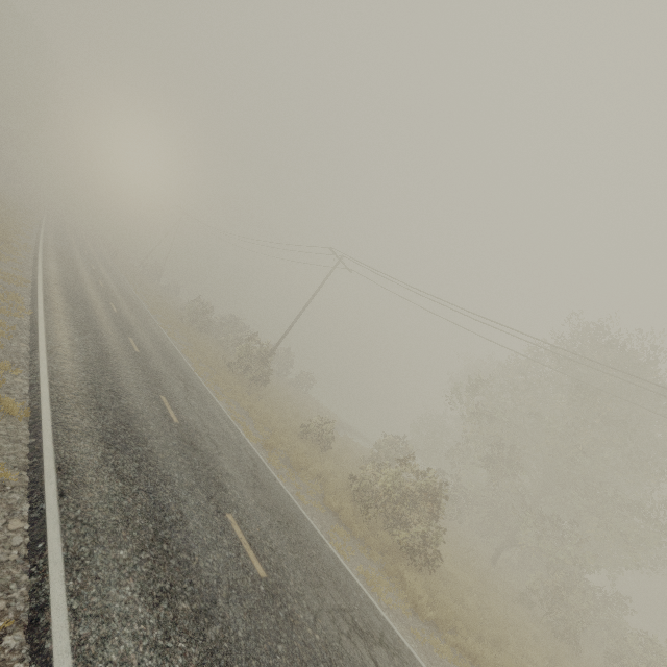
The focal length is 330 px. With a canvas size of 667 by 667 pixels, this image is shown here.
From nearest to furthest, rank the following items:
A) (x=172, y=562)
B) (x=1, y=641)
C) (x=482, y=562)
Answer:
(x=1, y=641) → (x=172, y=562) → (x=482, y=562)

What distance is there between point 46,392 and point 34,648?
608 centimetres

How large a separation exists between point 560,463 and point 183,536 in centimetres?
2009

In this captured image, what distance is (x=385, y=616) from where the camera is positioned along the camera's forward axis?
8.45 metres

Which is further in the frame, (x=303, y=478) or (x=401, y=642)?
(x=303, y=478)

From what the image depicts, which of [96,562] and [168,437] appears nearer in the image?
[96,562]

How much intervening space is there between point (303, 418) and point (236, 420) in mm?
11171

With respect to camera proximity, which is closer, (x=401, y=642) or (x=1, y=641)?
(x=1, y=641)

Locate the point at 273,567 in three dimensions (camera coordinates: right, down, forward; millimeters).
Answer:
(-1307, 5103, 7273)

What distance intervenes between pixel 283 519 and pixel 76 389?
6.76 meters

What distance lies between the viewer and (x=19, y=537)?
15.8ft

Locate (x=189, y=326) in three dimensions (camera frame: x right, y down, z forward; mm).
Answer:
(-13532, -635, 31266)

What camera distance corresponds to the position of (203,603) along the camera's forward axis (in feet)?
17.8

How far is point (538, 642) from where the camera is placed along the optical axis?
43.2 feet

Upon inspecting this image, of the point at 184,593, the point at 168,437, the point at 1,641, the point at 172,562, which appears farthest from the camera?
the point at 168,437

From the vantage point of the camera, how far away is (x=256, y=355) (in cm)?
2550

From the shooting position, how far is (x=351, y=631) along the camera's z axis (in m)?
7.02

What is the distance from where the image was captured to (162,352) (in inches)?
683

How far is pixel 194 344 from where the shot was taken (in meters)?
24.8

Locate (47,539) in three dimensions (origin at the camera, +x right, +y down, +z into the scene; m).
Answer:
(-4.22, 3.04, 4.92)

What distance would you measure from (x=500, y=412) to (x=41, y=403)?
782 inches
